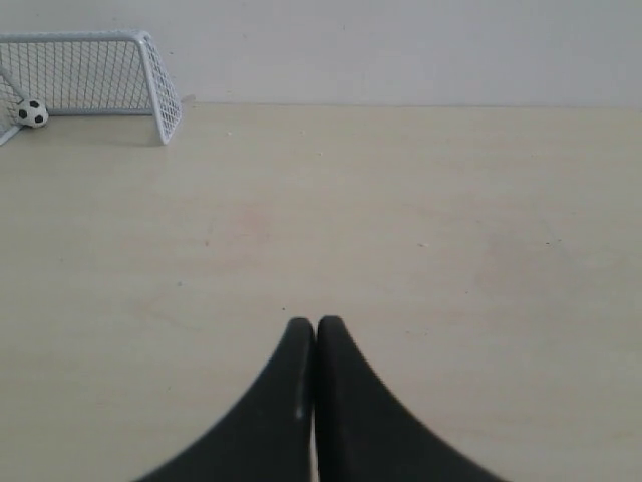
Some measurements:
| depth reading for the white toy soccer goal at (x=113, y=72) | 633 mm |
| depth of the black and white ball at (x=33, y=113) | 614 mm |
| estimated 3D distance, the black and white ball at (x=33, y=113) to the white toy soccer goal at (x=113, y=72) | 108 mm |
